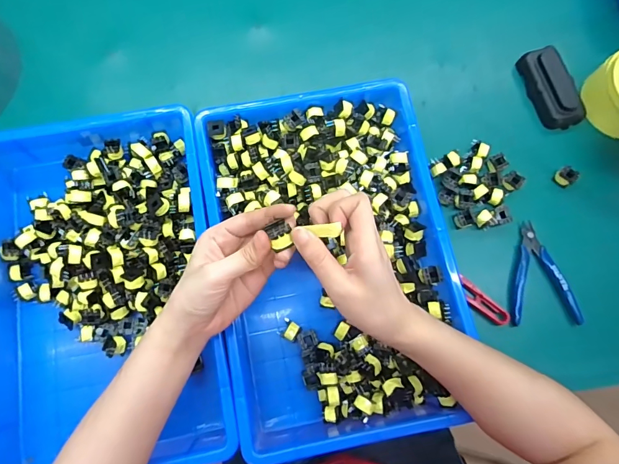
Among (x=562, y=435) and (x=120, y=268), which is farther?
(x=120, y=268)

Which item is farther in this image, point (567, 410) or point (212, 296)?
point (567, 410)

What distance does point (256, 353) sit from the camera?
436 mm

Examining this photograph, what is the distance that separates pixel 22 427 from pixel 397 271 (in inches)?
16.86

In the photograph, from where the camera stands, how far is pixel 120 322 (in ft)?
1.380

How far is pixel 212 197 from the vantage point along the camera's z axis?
418mm

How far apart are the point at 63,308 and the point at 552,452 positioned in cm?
48.4

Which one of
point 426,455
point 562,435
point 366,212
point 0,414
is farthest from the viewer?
point 426,455

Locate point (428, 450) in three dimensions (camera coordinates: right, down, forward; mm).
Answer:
(160, 293, 542)

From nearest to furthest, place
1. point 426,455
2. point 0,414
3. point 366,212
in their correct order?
point 366,212 → point 0,414 → point 426,455

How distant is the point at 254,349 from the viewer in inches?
17.20

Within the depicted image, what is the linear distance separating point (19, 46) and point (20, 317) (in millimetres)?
352

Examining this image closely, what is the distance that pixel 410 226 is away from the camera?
0.443 m

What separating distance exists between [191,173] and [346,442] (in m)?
0.311

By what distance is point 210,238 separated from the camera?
32.7 cm

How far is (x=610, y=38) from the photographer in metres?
0.554

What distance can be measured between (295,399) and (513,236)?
1.053ft

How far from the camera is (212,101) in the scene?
0.503m

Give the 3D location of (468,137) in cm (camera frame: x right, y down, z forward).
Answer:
(19.9, -11.9, 50.4)

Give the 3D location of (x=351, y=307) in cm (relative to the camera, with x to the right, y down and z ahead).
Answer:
(3.2, 5.8, 30.3)

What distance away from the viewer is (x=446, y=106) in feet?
1.714

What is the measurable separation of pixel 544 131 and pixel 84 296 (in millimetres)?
586

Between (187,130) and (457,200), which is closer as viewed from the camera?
(187,130)
